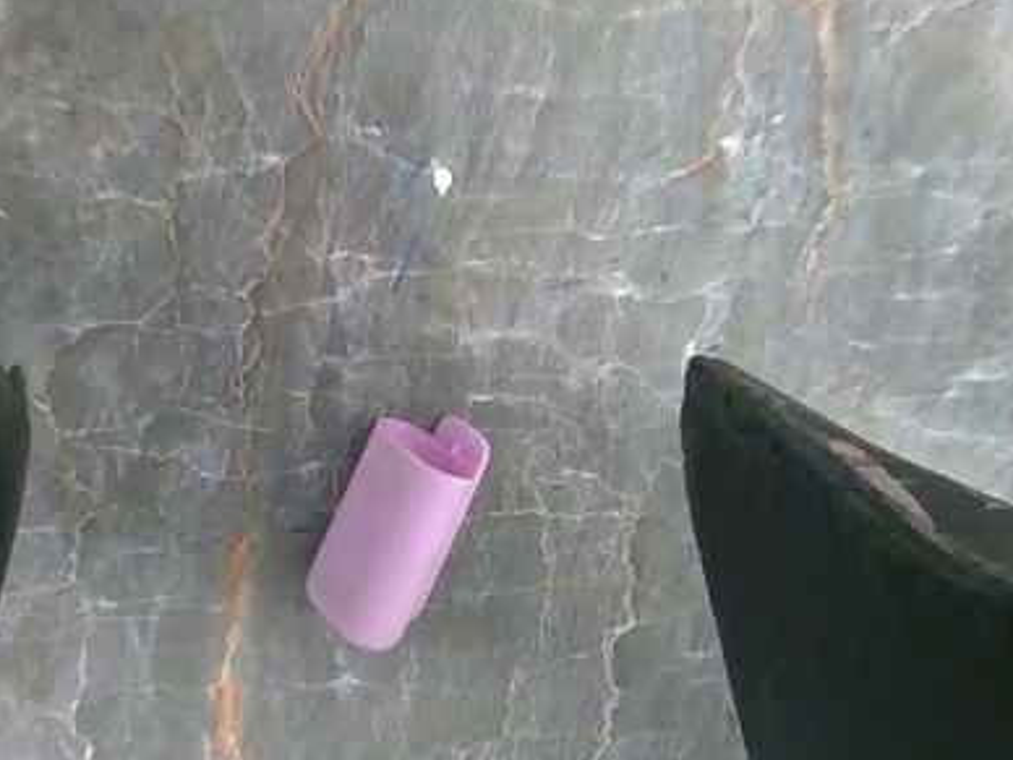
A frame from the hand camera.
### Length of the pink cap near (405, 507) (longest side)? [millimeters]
~46 mm

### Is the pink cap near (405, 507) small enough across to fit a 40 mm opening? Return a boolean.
True

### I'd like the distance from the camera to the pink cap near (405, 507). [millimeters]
~210 mm

